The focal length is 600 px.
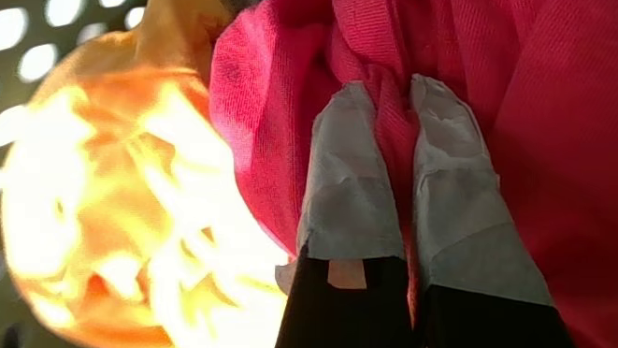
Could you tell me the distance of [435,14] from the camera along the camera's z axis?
0.152 meters

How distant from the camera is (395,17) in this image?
0.492ft

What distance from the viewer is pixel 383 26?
5.88 inches

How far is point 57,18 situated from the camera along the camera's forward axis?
24.1cm

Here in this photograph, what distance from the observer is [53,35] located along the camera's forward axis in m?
0.243

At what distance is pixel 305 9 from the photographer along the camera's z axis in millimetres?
162

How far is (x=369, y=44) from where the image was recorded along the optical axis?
0.153m
